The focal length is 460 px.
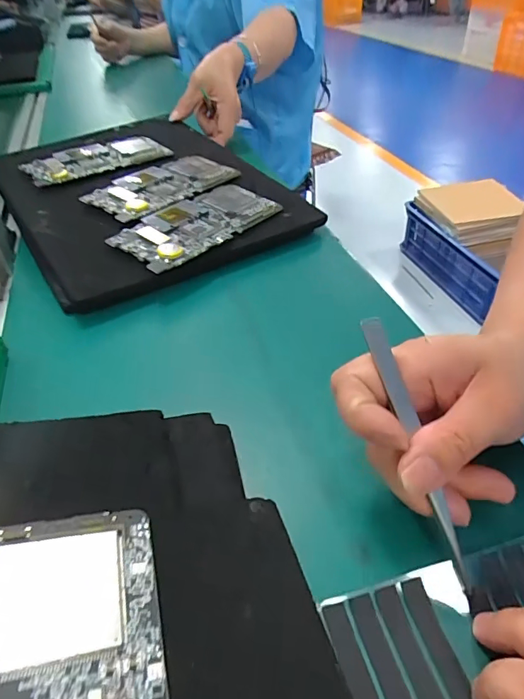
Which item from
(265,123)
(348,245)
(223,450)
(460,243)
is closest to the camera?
(223,450)

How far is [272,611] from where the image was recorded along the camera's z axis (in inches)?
6.64

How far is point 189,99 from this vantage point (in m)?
0.59

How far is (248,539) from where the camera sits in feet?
0.61

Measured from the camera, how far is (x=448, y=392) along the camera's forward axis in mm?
212

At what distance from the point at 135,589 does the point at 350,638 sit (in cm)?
9.5

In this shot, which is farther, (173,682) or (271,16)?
(271,16)

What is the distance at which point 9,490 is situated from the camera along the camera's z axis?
0.598 ft

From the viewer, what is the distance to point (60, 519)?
17.5 cm

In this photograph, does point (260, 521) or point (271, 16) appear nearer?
point (260, 521)

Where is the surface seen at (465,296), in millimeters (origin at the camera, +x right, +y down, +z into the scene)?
(642, -166, 1467)

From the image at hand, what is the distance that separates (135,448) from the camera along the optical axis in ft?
0.70

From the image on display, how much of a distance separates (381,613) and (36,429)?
6.79 inches

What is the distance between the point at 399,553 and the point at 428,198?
1.59 m

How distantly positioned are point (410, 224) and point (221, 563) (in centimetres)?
164.5

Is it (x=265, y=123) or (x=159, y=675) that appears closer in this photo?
(x=159, y=675)

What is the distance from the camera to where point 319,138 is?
7.892 feet

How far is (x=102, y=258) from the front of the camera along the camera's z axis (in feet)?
1.24

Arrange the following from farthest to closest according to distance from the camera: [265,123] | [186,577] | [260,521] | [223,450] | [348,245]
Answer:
[348,245]
[265,123]
[223,450]
[260,521]
[186,577]

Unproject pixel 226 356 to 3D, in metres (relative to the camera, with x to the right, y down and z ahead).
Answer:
(-0.029, 0.005, 0.373)

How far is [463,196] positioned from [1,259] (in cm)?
159.0

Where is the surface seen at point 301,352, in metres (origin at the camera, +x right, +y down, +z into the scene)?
(0.032, 0.003, 0.379)

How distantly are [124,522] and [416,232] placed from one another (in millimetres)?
1617
